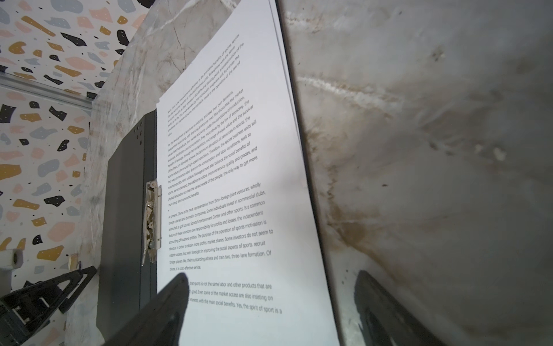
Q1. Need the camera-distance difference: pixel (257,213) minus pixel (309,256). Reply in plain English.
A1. Pixel (257,213) is farther by 29 mm.

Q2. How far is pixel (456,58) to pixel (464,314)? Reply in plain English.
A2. Somewhere around 96 mm.

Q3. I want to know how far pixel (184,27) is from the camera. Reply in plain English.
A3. Looks like 258 mm.

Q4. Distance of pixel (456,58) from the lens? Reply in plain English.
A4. Roughly 82 mm from the viewpoint.

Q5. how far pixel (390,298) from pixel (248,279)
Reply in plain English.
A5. About 95 mm.

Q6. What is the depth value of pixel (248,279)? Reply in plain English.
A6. Looks like 139 mm.

